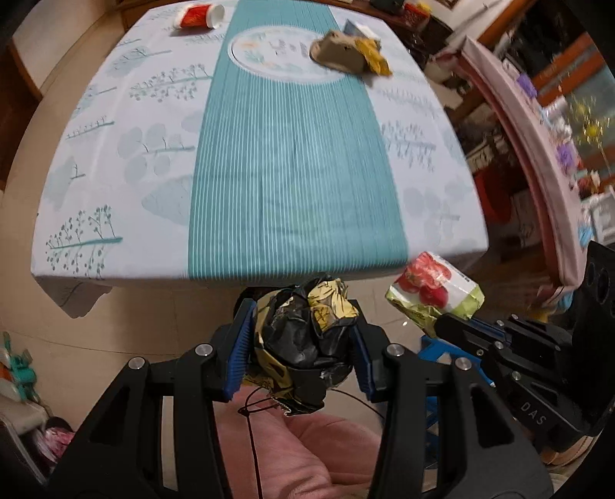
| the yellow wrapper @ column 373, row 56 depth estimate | 11 inches |
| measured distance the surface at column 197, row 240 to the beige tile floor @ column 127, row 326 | 32 inches |
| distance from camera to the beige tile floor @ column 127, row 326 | 27 inches |
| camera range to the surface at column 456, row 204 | 12 inches |
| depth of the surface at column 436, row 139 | 13 inches |
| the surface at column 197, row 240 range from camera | 8 inches |
